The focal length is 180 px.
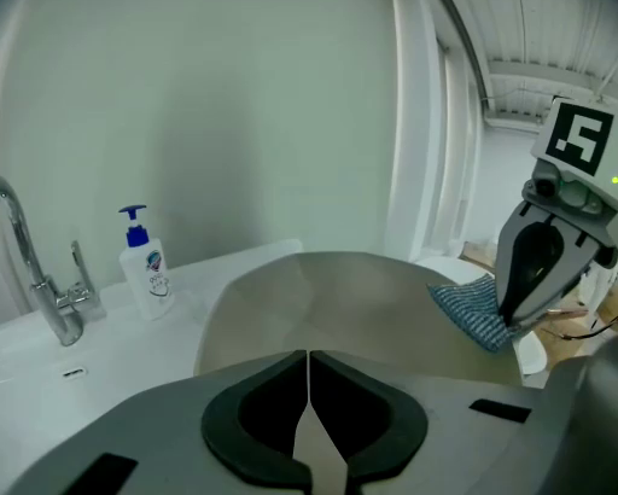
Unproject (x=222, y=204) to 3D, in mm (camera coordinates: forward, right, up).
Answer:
(446, -224, 115)

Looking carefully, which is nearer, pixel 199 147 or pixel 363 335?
pixel 363 335

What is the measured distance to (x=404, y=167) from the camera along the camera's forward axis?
965 millimetres

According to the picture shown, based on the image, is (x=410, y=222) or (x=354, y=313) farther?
(x=410, y=222)

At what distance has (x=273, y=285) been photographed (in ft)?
0.826

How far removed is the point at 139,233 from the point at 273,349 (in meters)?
0.244

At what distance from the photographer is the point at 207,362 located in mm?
106

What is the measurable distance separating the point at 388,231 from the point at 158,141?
1192 mm

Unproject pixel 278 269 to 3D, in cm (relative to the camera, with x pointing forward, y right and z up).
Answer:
(26.4, -4.5, -3.3)

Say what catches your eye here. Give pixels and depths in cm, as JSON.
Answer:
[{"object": "soap bottle", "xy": [145, 263], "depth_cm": 20.2}, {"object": "scrubber", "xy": [467, 306], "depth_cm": 12.8}]

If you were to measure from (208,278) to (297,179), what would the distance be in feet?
1.332

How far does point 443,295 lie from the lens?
153mm

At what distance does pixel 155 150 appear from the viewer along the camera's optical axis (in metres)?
0.309

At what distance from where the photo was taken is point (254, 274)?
230 millimetres

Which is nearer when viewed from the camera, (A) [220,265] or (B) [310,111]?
(A) [220,265]

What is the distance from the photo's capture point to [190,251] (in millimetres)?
420

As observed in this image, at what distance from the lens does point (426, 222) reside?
1.107 m

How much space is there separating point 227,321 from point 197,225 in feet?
1.162
